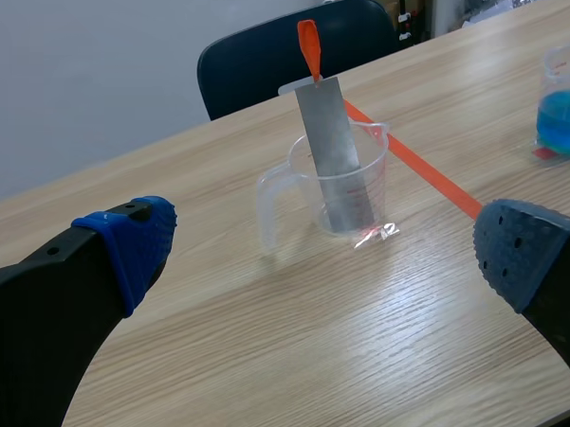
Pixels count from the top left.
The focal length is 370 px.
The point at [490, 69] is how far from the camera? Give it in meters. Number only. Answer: 0.572
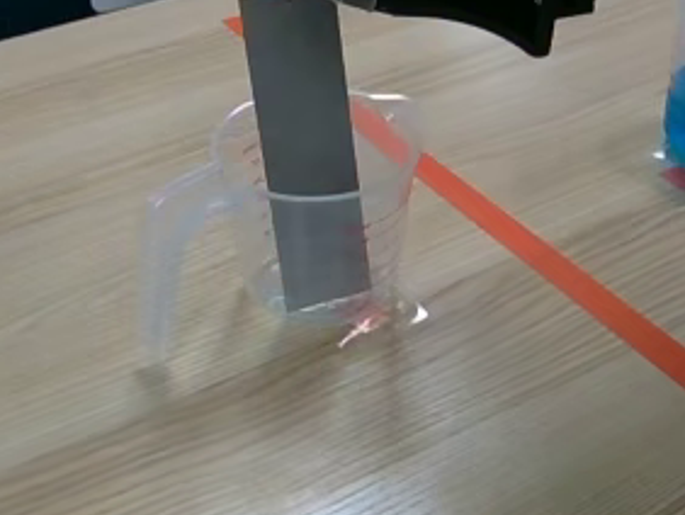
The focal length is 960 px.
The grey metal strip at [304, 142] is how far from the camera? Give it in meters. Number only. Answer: 0.447
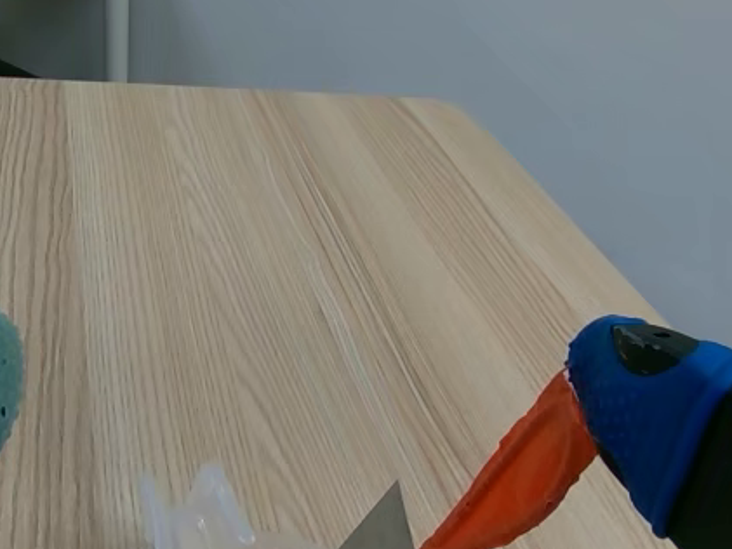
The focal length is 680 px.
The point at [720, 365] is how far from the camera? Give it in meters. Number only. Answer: 0.085
